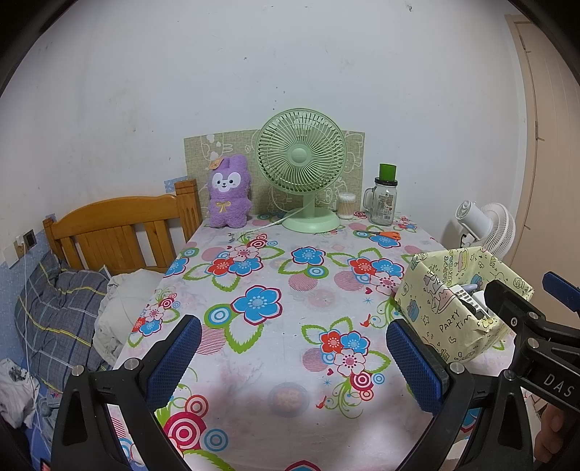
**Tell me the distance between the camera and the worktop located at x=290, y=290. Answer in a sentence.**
From where the picture was taken, the worktop located at x=290, y=290 is about 38.9 cm away.

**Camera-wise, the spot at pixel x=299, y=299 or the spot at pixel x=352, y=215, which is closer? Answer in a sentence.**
Between the spot at pixel x=299, y=299 and the spot at pixel x=352, y=215, the lens is nearest to the spot at pixel x=299, y=299.

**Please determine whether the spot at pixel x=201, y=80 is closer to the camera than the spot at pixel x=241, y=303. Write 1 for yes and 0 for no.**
0

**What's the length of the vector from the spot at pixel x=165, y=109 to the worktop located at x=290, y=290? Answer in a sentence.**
The spot at pixel x=165, y=109 and the worktop located at x=290, y=290 sit about 69.7 cm from each other.

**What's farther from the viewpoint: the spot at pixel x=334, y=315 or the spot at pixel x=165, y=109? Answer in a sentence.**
Comparing how far the spot at pixel x=334, y=315 and the spot at pixel x=165, y=109 are from the camera, the farther is the spot at pixel x=165, y=109.

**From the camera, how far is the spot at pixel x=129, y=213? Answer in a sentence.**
The camera sees the spot at pixel x=129, y=213 at a depth of 65.2 cm.

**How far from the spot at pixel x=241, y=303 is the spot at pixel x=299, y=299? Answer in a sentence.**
As the crow flies, the spot at pixel x=299, y=299 to the spot at pixel x=241, y=303 is 9.8 cm.

